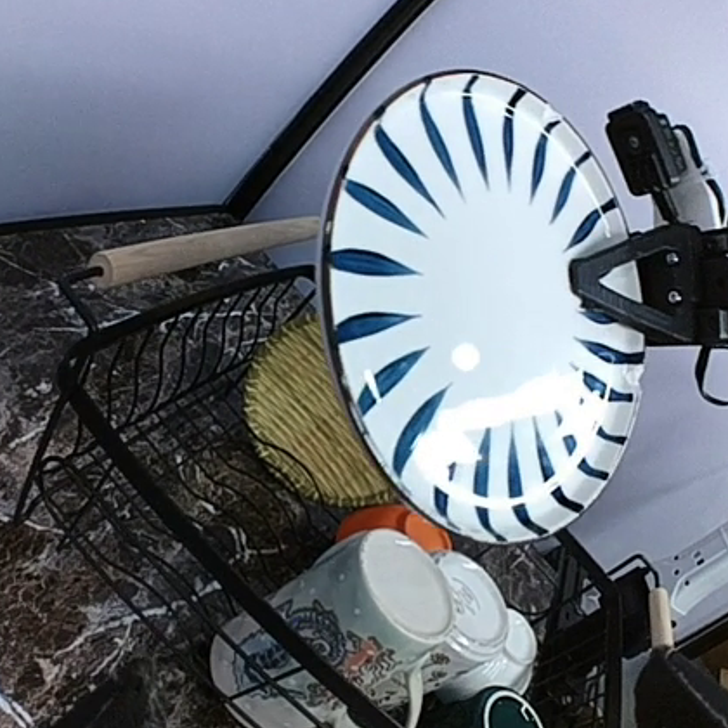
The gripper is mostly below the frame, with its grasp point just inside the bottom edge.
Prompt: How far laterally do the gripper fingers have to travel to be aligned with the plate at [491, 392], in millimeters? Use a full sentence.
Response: To be in line with the plate at [491, 392], the fingertips should slide 39 millimeters to the right.

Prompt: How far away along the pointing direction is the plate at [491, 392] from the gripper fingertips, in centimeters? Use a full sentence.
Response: The forward offset of the plate at [491, 392] from the gripper's fingertips along the gripper's axis is 16.1 centimeters.

